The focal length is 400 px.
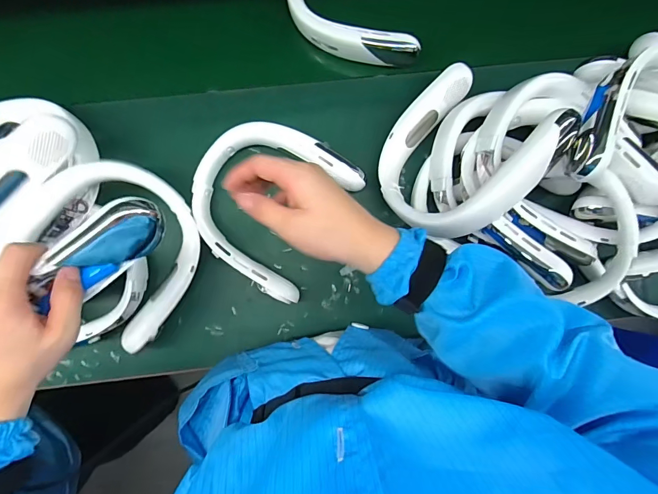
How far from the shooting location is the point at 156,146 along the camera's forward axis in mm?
551

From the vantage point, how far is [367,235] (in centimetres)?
30.9

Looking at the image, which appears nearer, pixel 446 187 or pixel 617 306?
pixel 446 187

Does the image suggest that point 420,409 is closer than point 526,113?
Yes

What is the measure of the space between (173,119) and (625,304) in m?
0.689

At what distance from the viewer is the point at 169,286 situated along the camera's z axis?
523 mm

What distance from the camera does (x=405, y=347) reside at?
44.7cm

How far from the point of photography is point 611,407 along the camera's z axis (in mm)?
257

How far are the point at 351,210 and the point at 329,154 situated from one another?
0.762ft

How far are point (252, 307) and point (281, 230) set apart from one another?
28.1 centimetres

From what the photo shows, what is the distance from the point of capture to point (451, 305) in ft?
0.995

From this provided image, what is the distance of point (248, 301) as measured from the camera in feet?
1.844

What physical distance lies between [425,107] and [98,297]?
19.80 inches

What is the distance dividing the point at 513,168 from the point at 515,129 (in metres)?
0.123

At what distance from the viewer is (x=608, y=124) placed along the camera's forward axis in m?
0.407

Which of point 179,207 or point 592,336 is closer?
point 592,336

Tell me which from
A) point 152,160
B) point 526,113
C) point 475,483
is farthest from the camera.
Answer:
point 152,160

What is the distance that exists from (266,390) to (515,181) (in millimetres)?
338

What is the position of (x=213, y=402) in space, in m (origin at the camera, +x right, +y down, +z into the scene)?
(-0.126, 0.169, 0.434)

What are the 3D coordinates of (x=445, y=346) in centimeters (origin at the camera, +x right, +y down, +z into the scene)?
(9.2, 7.9, 31.4)

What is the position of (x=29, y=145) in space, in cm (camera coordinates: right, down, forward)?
(-31.3, -10.6, 41.7)

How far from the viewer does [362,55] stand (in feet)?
1.820

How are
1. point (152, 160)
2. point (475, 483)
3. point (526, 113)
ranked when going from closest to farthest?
point (475, 483) → point (526, 113) → point (152, 160)
